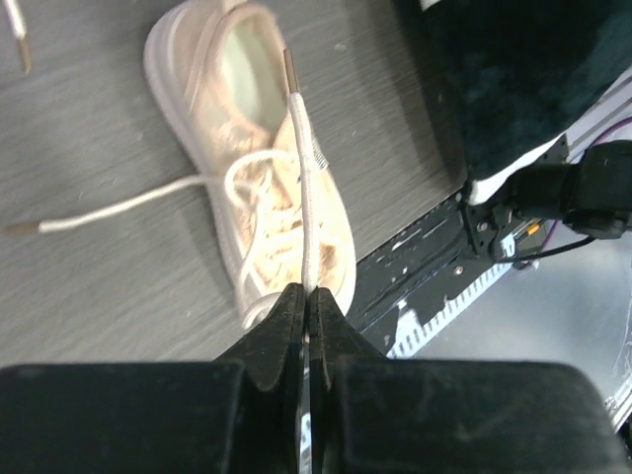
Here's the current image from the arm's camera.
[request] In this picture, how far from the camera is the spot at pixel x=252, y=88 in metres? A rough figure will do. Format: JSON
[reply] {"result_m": 0.25}
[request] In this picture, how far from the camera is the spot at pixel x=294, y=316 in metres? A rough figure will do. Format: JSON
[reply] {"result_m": 0.11}
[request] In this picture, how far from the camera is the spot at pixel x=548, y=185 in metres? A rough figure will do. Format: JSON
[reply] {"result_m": 0.45}
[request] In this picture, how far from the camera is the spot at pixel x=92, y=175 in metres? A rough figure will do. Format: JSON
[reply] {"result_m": 0.27}
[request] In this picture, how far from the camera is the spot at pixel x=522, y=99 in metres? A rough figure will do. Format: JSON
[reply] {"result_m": 0.33}
